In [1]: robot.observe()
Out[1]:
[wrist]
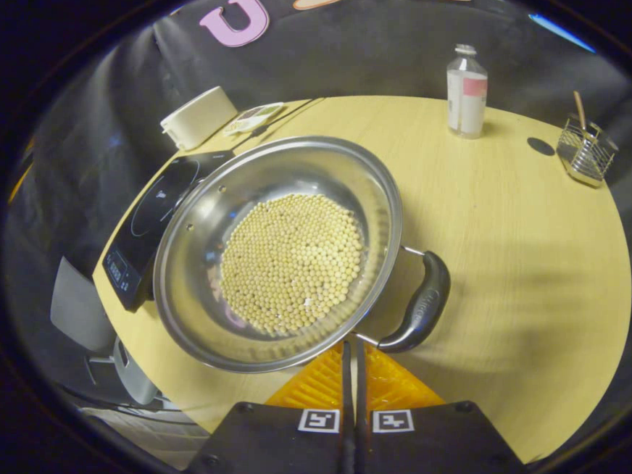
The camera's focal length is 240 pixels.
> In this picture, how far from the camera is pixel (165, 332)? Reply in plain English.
The depth is 23.4 centimeters.
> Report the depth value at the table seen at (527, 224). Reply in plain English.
18.0 centimeters.
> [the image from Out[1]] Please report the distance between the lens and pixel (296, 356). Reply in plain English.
Around 12.5 centimeters.
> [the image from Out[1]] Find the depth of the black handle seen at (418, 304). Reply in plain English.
I'd estimate 12.5 centimeters.
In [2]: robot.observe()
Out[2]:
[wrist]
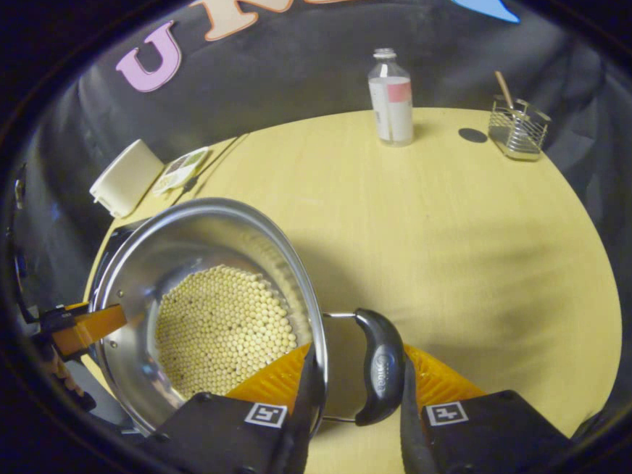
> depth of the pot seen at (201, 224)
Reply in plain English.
Around 18.8 centimeters.
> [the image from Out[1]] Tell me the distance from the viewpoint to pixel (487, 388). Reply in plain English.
About 11.2 centimeters from the camera.
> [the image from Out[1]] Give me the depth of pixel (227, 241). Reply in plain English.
The camera is 27.1 centimeters from pixel (227, 241).
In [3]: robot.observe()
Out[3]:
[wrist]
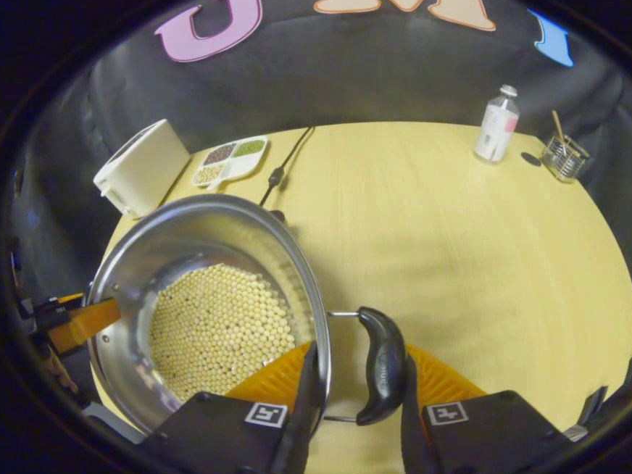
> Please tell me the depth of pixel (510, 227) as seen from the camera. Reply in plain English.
Looks like 21.6 centimeters.
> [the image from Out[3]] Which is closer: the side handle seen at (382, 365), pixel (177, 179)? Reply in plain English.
That would be the side handle seen at (382, 365).
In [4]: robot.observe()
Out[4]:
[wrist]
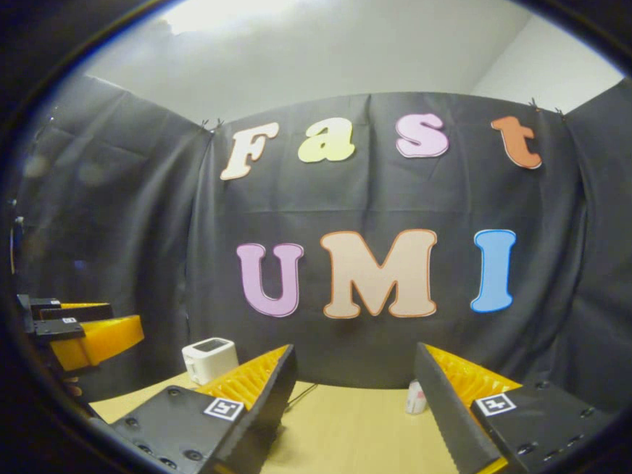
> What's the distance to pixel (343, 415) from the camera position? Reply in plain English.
I'd say 43.5 centimeters.
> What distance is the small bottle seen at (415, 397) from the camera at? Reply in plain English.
Close to 41.4 centimeters.
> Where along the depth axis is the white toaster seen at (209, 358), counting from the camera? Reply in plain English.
I'd estimate 60.8 centimeters.
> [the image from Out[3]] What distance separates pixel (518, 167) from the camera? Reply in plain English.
Looks like 28.6 centimeters.
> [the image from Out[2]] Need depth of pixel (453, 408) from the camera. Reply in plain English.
Pixel (453, 408) sits about 4.6 centimeters away.
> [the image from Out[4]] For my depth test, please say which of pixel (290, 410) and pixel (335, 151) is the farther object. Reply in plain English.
Pixel (335, 151) is the more distant one.
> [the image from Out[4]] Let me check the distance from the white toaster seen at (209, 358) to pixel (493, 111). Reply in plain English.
My estimate is 139.9 centimeters.
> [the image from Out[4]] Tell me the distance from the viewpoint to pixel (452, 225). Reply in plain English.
Its depth is about 58.9 centimeters.
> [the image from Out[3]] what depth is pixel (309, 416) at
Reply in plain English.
Its depth is about 6.2 centimeters.
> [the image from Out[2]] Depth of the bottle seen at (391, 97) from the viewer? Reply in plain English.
Roughly 24.4 centimeters.
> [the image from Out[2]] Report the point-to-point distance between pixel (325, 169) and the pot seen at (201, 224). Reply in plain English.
Approximately 18.6 centimeters.
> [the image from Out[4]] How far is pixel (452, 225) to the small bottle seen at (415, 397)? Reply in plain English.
roughly 56.0 centimeters
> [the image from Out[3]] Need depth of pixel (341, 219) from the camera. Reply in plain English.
25.6 centimeters, roughly.
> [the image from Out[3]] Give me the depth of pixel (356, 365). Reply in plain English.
15.9 centimeters or so.
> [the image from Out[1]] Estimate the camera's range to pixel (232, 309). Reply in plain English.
The depth is 22.0 centimeters.
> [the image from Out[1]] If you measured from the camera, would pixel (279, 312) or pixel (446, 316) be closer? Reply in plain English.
Pixel (446, 316) is the nearer one.
